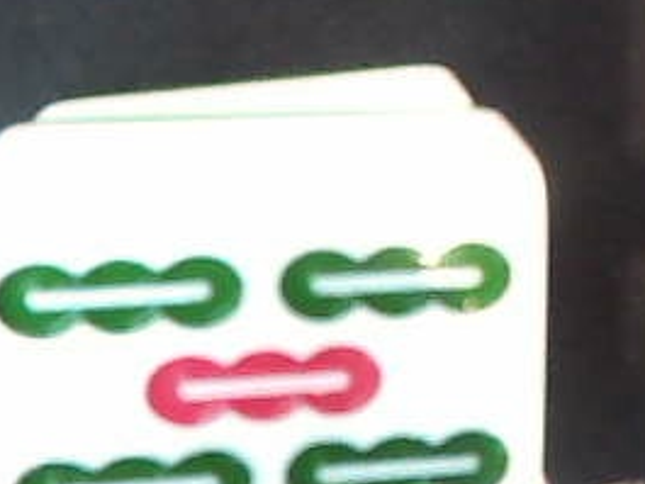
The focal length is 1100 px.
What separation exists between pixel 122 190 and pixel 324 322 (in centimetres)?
1.8

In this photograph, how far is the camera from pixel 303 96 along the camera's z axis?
11.7 centimetres

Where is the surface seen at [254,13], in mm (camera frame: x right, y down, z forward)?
(-8, -25, 122)

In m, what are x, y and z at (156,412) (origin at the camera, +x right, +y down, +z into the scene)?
(-0.012, 0.013, 0.087)

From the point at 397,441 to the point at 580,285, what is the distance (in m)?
0.056

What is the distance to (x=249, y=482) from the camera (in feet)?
0.293

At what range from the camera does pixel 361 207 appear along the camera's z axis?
0.083 metres

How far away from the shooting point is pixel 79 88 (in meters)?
0.124

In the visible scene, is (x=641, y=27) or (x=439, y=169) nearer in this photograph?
(x=439, y=169)

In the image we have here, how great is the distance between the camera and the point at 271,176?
84mm

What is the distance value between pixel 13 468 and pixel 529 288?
4.2cm

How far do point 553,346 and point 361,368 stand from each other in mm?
59

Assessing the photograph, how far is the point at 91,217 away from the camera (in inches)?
3.27

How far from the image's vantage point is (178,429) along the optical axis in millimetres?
88

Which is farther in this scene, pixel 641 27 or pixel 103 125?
pixel 641 27

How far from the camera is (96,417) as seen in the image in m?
0.087

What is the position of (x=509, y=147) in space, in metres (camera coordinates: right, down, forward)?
(0.015, -0.007, 0.086)

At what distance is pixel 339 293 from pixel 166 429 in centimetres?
1.7

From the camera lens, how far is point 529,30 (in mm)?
125
